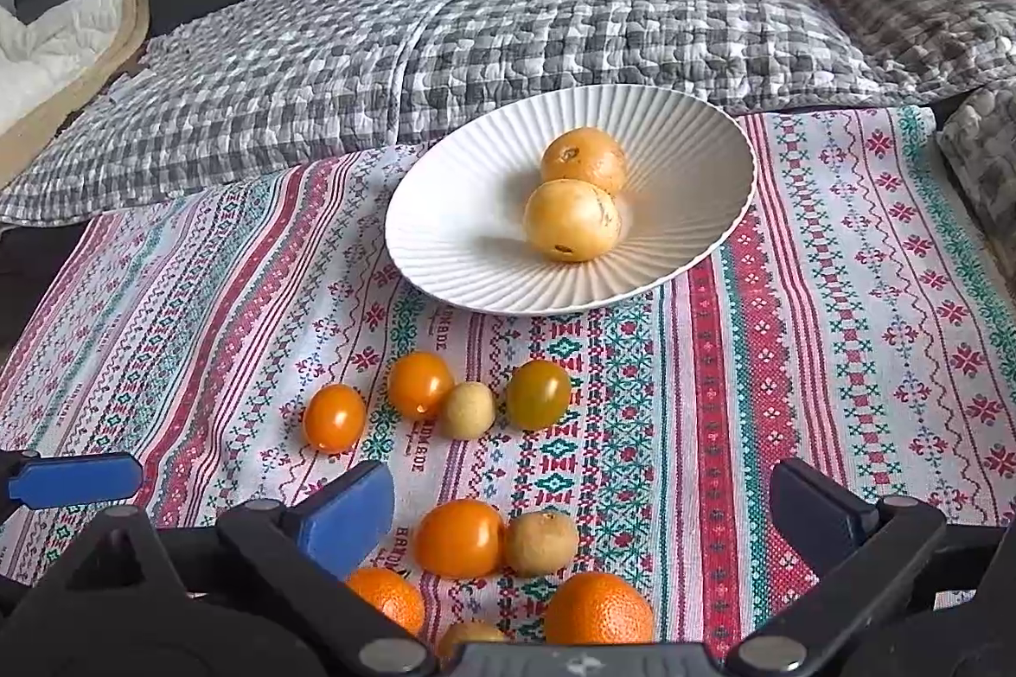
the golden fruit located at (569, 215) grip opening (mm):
50
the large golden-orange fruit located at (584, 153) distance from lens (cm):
36.0
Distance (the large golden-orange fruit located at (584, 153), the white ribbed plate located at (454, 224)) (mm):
87
